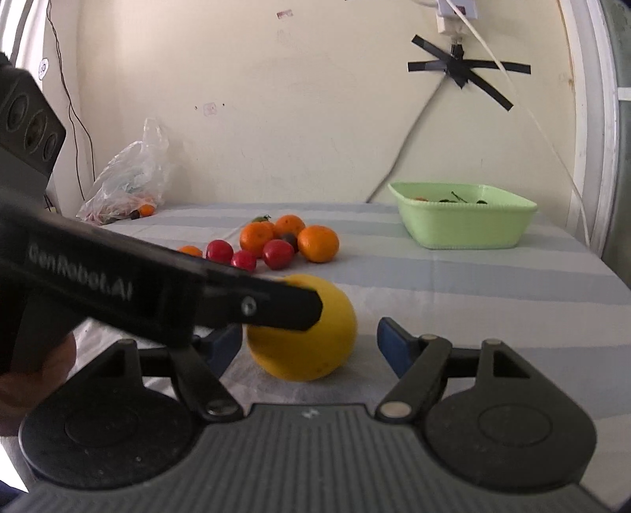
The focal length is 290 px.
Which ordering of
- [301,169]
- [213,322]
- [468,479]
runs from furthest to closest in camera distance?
[301,169]
[213,322]
[468,479]

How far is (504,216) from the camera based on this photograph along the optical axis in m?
0.261

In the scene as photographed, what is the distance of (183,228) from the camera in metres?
0.458

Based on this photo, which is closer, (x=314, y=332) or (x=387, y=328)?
(x=387, y=328)

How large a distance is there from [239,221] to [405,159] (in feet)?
1.015

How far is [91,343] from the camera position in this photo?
0.629 feet

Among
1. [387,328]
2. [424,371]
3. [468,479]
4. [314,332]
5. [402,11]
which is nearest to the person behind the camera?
[468,479]

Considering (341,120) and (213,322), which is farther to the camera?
(341,120)

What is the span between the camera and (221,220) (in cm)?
48.3

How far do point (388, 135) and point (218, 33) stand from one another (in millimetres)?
426

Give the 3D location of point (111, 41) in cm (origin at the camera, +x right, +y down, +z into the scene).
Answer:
(-59.2, -63.2, 54.1)

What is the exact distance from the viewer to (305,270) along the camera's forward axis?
0.285m

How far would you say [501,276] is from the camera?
234mm

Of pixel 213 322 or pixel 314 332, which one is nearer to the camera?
pixel 213 322

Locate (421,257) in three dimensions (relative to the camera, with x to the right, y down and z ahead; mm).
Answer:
(116, 4, 288)

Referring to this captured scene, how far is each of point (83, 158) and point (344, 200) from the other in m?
0.872

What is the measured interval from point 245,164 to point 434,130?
38.2 cm

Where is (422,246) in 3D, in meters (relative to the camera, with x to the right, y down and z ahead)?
(0.127, -0.008, 0.312)

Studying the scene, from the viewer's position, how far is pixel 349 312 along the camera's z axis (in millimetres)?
144

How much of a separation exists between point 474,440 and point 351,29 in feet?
1.884

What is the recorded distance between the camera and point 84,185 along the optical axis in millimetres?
754

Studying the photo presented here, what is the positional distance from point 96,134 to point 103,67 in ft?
0.730

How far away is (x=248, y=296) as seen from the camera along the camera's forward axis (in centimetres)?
10.7
